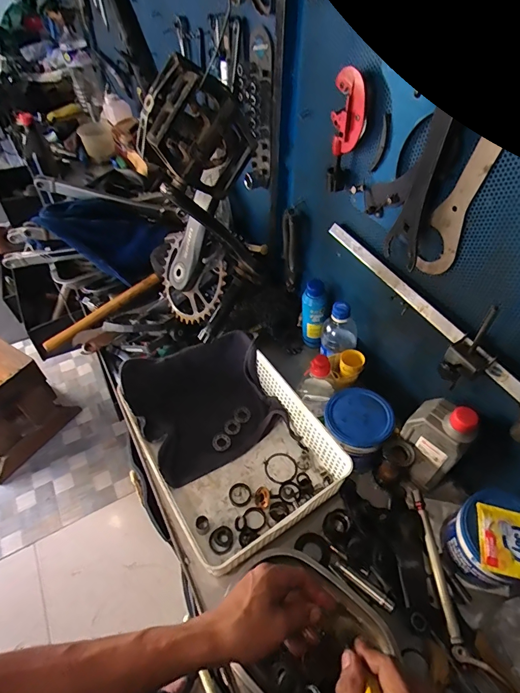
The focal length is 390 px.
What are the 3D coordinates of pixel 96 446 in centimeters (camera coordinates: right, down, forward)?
(-66.4, 40.6, 157.9)

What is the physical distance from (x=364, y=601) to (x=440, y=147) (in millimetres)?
541

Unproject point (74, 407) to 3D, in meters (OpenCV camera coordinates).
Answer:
(-0.792, 0.261, 1.656)

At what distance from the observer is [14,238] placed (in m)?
0.89

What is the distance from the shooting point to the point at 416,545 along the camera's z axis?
53.8 cm

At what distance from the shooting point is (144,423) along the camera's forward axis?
0.65 meters

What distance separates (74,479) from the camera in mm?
1498

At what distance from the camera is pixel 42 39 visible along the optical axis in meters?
2.13

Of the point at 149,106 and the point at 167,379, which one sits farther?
the point at 167,379

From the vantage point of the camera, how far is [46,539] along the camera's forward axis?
135.6 centimetres

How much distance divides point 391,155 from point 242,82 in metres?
0.36

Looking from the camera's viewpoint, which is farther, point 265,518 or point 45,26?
point 45,26

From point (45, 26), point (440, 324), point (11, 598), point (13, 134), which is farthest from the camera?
point (45, 26)

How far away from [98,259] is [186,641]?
2.298 feet

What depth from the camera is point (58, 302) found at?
45.57 inches

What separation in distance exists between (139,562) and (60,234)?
107.7 centimetres

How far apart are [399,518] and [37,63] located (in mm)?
2680

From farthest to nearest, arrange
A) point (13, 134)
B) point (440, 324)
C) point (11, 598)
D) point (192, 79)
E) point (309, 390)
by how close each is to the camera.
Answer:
1. point (13, 134)
2. point (11, 598)
3. point (309, 390)
4. point (440, 324)
5. point (192, 79)

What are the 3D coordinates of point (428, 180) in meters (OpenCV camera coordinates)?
(0.187, -0.184, 0.431)

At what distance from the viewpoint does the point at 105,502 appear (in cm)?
144.2

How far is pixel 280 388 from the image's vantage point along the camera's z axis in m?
0.68

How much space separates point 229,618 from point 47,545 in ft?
4.17

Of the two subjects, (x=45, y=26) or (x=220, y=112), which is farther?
(x=45, y=26)
